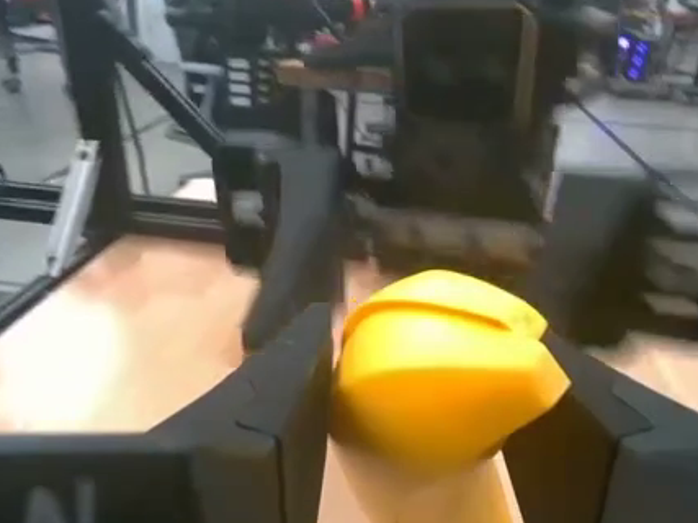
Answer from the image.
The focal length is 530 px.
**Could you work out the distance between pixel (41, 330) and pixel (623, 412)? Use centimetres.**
49.2

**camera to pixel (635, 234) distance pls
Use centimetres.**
16.3

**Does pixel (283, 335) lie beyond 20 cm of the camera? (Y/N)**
N.

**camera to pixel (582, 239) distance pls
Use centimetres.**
16.0

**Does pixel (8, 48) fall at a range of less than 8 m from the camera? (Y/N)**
Y.

